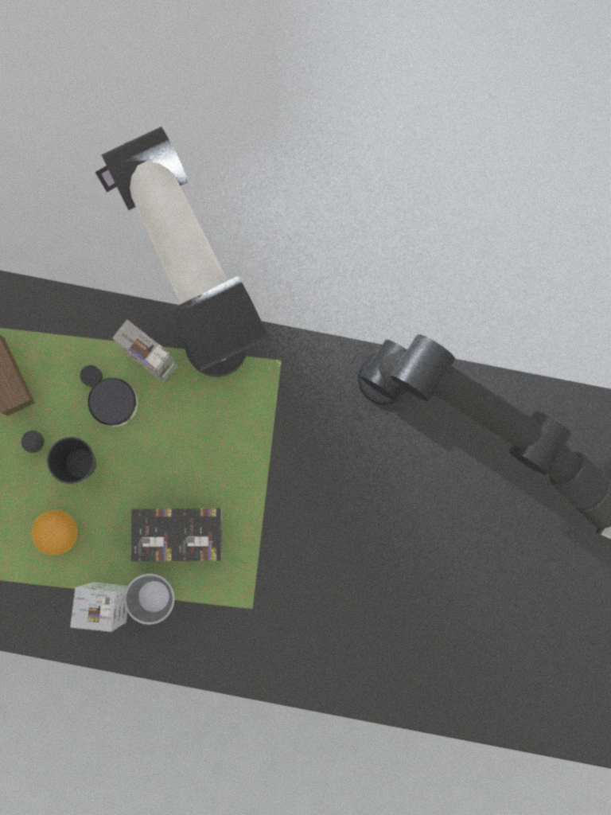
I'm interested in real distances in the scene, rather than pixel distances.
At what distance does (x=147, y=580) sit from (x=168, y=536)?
0.313ft

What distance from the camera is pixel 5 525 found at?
2167mm

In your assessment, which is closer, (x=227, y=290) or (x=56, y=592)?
(x=227, y=290)

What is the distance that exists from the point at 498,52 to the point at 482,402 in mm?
1505

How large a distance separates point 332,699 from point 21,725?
1.08 meters

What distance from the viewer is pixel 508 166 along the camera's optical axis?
307.4cm

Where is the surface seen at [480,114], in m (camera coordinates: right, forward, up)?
(0.437, 3.085, 0.734)

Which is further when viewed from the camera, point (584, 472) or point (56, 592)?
point (56, 592)

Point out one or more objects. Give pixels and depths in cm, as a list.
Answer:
- can (112, 402): 215.7 cm

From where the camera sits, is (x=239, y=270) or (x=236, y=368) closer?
(x=236, y=368)

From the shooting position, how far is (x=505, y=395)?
2210 mm

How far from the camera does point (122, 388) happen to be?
2.16 m

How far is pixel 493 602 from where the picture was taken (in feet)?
7.13

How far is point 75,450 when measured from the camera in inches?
85.78

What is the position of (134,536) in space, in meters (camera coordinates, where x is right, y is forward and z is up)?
(-0.292, 2.105, -0.220)

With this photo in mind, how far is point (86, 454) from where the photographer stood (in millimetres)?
2179

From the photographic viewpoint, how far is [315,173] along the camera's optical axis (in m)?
3.06

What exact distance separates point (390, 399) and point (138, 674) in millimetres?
651
